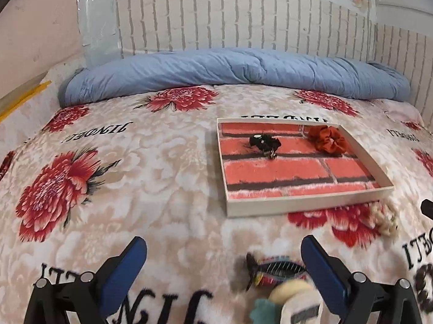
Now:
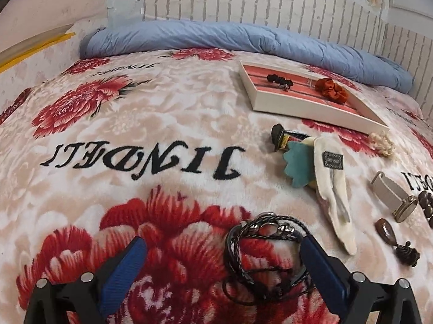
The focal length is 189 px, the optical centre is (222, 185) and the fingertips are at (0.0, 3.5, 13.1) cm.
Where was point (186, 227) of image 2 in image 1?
out of view
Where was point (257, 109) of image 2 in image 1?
[232, 216]
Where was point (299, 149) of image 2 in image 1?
[267, 308]
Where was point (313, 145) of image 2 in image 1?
[282, 307]
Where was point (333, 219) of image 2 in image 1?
out of view
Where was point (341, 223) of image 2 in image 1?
out of view
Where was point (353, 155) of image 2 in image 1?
[345, 256]
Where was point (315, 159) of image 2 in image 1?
out of view
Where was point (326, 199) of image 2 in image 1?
out of view
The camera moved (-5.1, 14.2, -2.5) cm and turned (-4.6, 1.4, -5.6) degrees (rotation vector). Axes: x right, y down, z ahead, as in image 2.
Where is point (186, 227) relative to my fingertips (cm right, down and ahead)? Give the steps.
In image 1: out of view, so can't triangulate
Estimated depth ≈ 13.9 cm
Right of the camera = (x - centre x) × depth / focal length = (186 - 222) × 13.9 / 189 = -2.6 cm
Down from the camera = (y - centre y) × depth / focal length = (227 - 185) × 13.9 / 189 = 3.1 cm
Offset = (right, down, depth) - fingertips = (-2.6, 3.1, 13.9) - (0.0, 3.5, 13.1) = (-2.6, -0.4, 0.8) cm
Between the fingers? maybe
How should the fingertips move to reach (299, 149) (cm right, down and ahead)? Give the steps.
In image 1: (267, 308)
Lens distortion: too large to triangulate
Estimated depth ≈ 17.7 cm
Right of the camera ≈ 7.7 cm
Down from the camera ≈ -3.6 cm
Offset = (right, down, depth) - fingertips = (7.7, -3.6, 17.7) - (0.0, 3.5, 13.1) = (7.7, -7.1, 4.6) cm
Between the fingers? no
